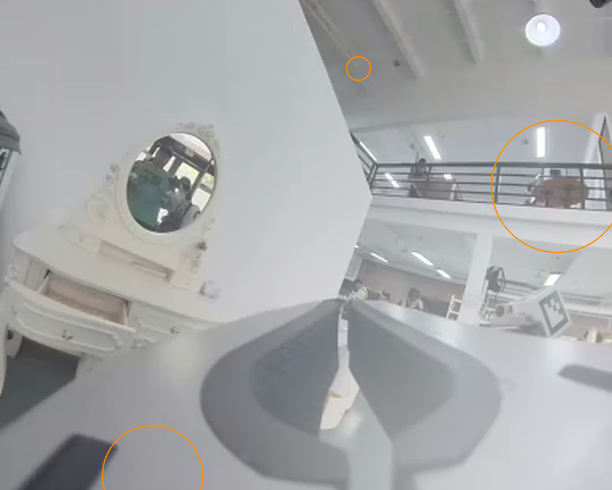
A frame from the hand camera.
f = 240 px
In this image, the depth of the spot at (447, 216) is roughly 3.29m.
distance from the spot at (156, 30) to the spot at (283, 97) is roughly 0.92m
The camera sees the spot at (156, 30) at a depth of 0.89m.
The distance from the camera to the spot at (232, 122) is 1.31m.
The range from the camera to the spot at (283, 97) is 1.48m.
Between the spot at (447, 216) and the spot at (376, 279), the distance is 3.42m.
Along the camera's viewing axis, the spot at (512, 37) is 2.30m out.
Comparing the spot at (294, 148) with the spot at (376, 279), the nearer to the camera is the spot at (294, 148).
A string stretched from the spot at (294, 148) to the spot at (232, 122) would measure 0.49m.
